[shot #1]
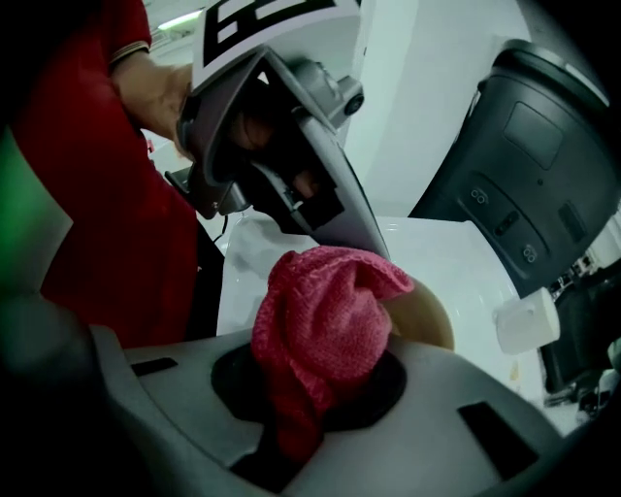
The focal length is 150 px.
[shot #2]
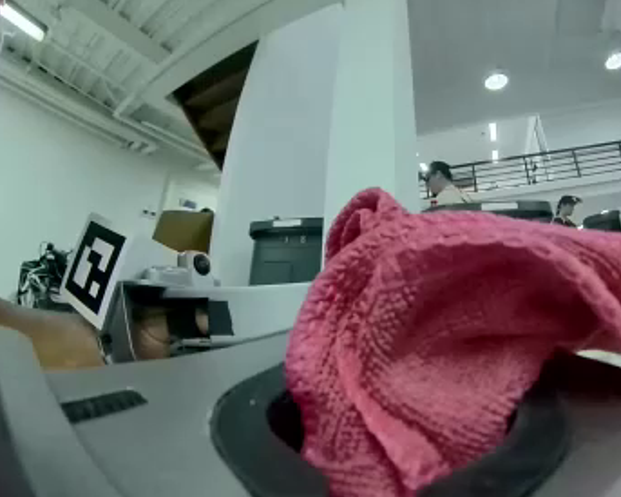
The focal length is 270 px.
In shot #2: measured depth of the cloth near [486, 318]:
6 centimetres
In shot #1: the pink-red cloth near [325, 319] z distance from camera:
7 centimetres
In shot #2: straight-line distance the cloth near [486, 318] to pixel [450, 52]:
549 centimetres
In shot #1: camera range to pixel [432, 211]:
44 centimetres
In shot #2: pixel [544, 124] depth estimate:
433 centimetres
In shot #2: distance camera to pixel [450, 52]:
360 centimetres
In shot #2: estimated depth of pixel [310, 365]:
7 centimetres
